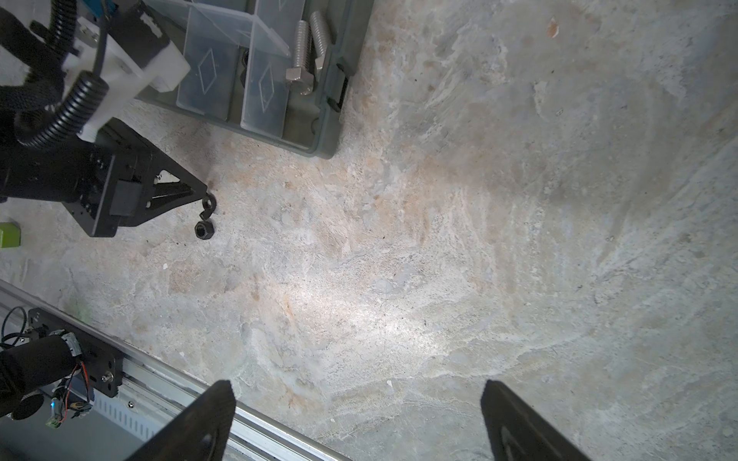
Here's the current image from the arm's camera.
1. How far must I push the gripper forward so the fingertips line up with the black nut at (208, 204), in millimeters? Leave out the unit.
228
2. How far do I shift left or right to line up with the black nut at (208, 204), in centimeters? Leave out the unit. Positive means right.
-16.7
